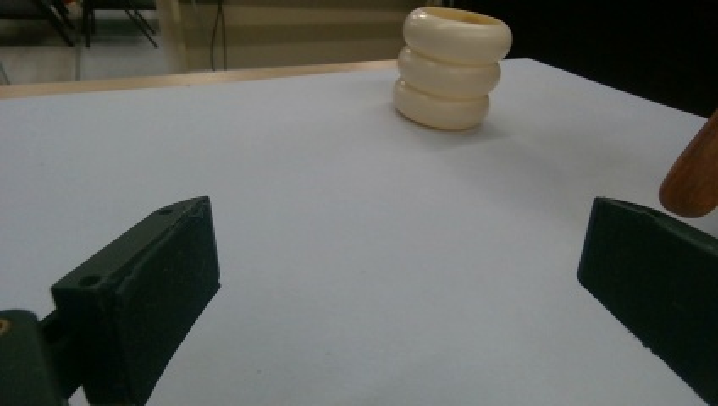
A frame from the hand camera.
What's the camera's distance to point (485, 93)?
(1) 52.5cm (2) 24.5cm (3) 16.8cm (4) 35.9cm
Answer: (4) 35.9cm
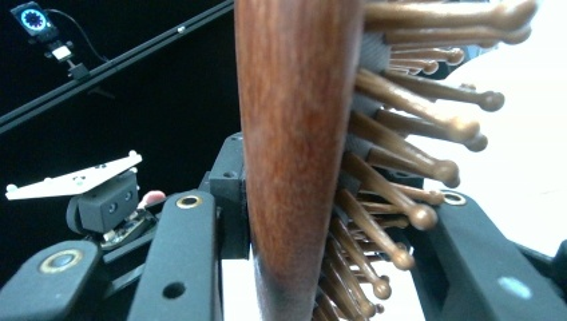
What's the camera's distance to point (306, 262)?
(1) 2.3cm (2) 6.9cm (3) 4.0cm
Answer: (2) 6.9cm
